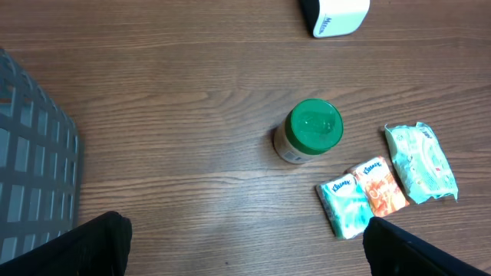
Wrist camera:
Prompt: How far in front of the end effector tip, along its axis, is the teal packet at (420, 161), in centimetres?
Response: The teal packet at (420, 161) is 23.9 centimetres ahead.

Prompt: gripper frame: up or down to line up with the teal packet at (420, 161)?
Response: Go down.

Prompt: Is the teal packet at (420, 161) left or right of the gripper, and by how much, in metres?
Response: I'd say 0.254 metres to the right.

